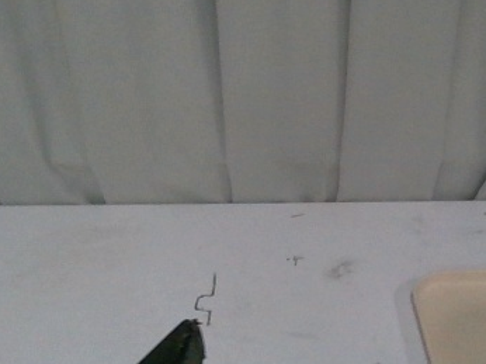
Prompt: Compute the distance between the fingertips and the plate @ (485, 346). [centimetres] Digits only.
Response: 38.0

